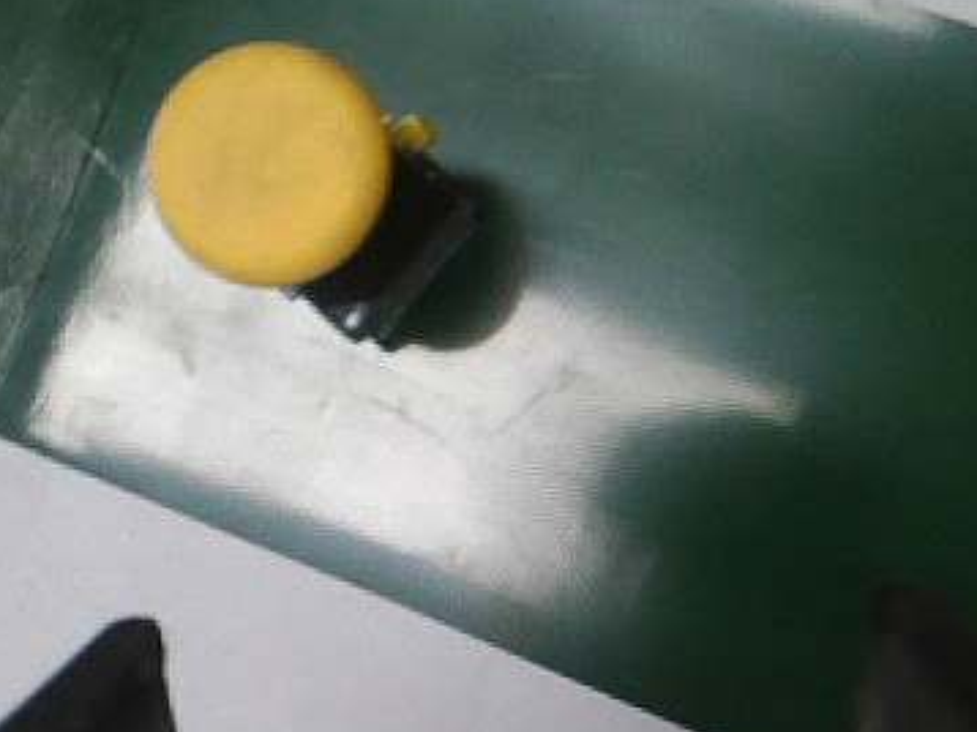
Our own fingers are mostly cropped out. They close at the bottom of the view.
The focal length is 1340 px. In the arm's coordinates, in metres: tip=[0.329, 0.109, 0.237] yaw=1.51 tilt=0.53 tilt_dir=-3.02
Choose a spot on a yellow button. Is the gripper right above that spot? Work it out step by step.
Yellow button: at (271, 140)
Spot straight below the gripper: (613, 626)
Gap right in the image ≈ -0.042 m
Gap up in the image ≈ 0.072 m
Image right, in the arm's axes = (cos(yaw), sin(yaw)) = (cos(1.51), sin(1.51)) = (0.061, 0.998)
Image up, in the arm's axes = (-sin(yaw), cos(yaw)) = (-0.998, 0.061)
Move = gap right · image right + gap up · image up = -0.042 · (0.061, 0.998) + 0.072 · (-0.998, 0.061) = (-0.074, -0.038) m
Goal = tip + move = (0.329, 0.109) + (-0.074, -0.038) = (0.255, 0.071) m
Distance to move = √((-0.074)² + (-0.038)²) = 0.083 m
Lined up (within 0.02 m)? 0.083 ≥ 0.02, so no
